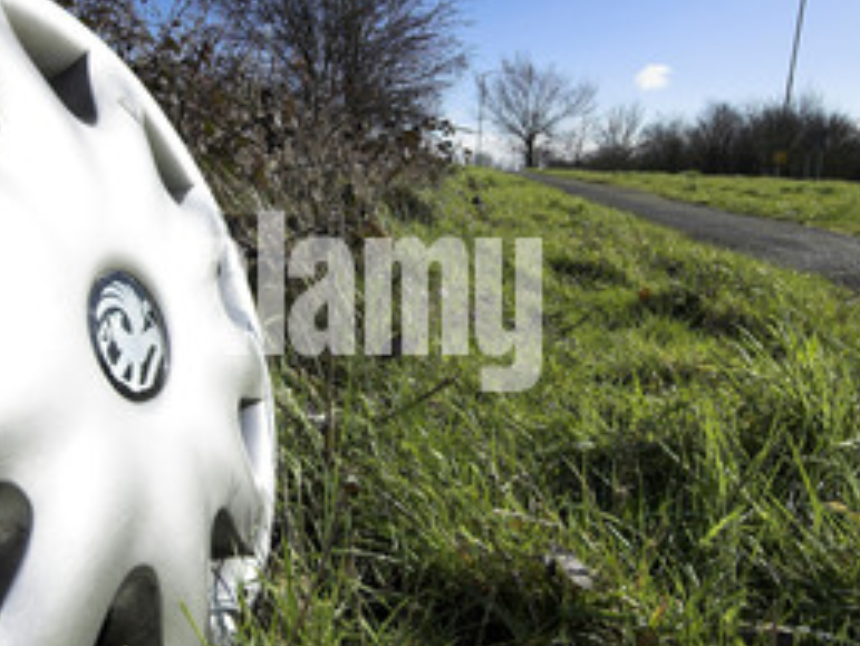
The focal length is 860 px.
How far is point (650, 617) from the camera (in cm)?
45.7
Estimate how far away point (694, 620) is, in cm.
45.2
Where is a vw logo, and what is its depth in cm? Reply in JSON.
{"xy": [128, 336], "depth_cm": 43.8}
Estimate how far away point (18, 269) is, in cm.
38.7
